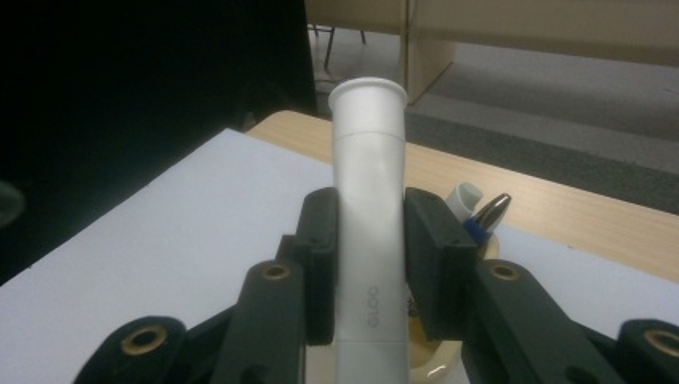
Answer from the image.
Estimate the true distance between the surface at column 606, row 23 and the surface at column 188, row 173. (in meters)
roughly 1.360 meters
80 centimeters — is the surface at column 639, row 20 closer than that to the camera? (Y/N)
N
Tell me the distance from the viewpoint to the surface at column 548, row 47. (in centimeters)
The depth is 125.1 centimeters.
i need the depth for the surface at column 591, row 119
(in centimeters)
The depth is 149.1 centimeters.
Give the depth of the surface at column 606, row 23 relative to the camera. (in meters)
Roughly 1.109 meters.
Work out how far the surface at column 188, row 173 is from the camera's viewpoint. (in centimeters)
Around 39.7 centimeters.
